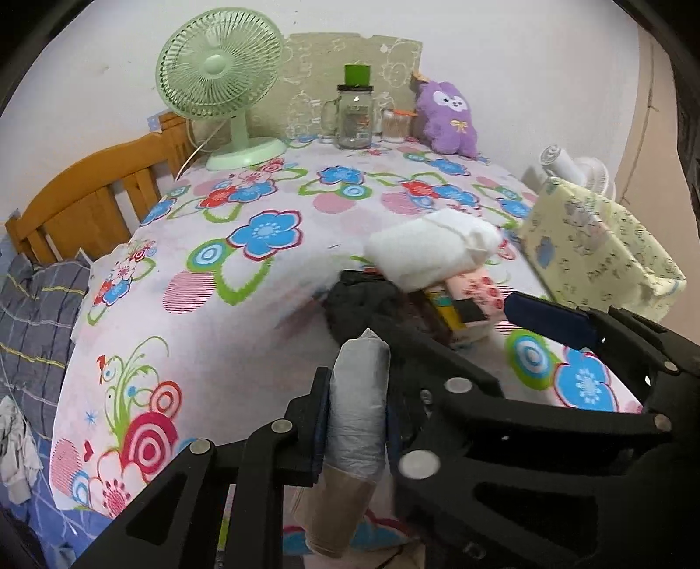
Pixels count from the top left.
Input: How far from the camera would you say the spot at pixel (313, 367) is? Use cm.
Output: 17.2
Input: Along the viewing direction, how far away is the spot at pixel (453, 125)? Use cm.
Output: 46.7
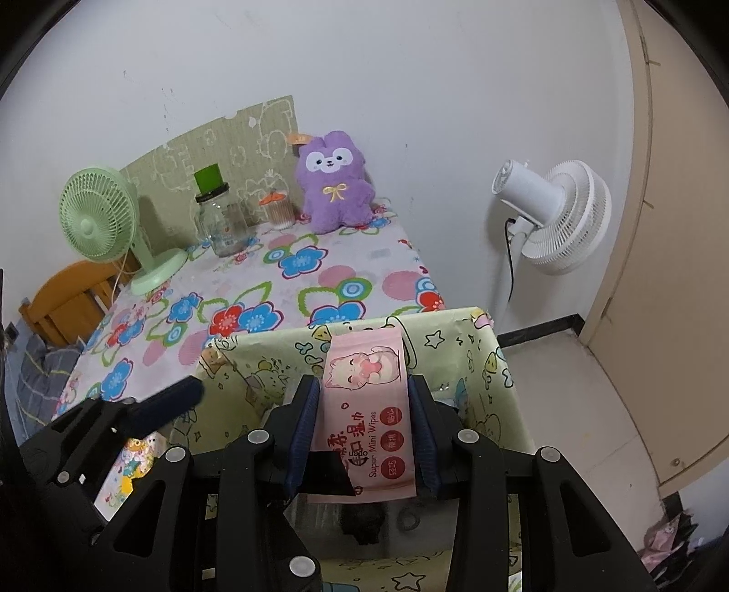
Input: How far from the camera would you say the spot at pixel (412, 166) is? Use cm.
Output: 58.3
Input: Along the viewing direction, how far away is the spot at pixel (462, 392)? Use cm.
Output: 18.8
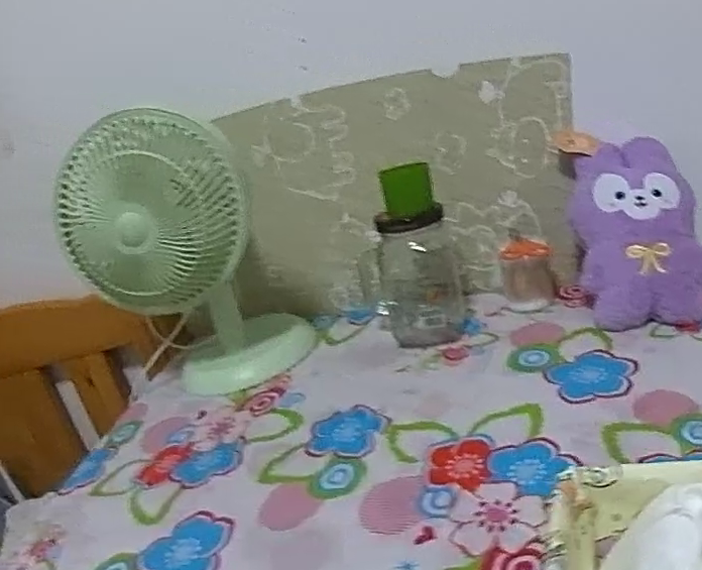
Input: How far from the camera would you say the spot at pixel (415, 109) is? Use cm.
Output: 71.5
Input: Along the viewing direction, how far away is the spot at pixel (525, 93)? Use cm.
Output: 67.5
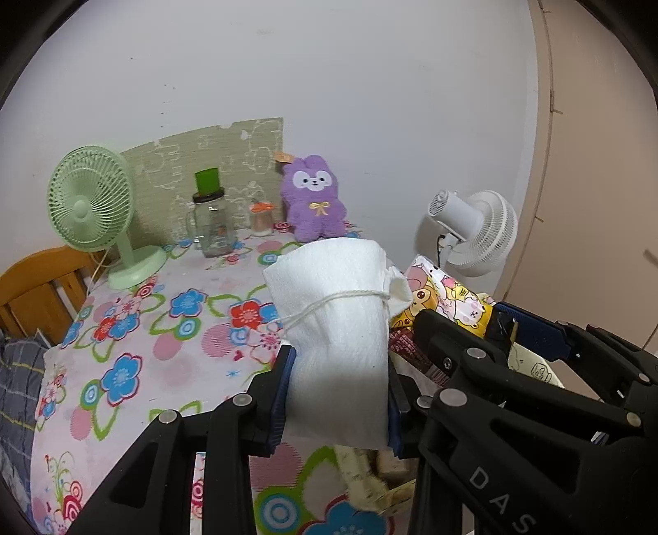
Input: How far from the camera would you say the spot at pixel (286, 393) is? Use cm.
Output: 8.4
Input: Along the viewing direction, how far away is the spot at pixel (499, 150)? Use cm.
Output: 72.8
